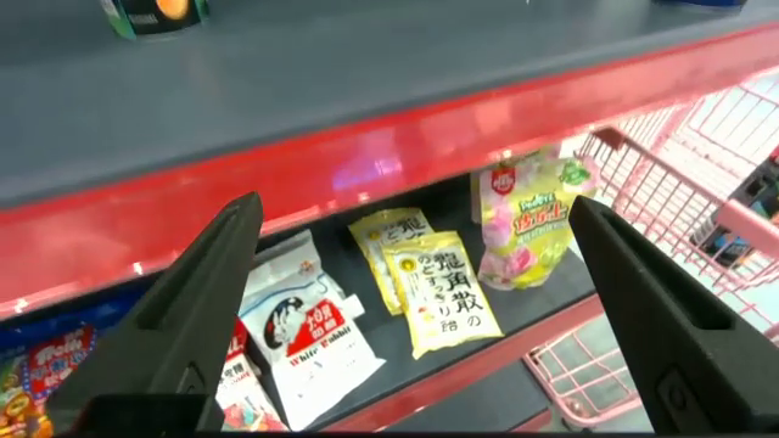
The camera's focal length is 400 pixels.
the yellow printed packets seen at (444, 298) - width: 0.12 m
range to the yellow printed packets seen at (444, 298): 0.58 m
distance from the grey metal shelf seen at (365, 73) to the yellow printed packets seen at (444, 298): 0.41 m
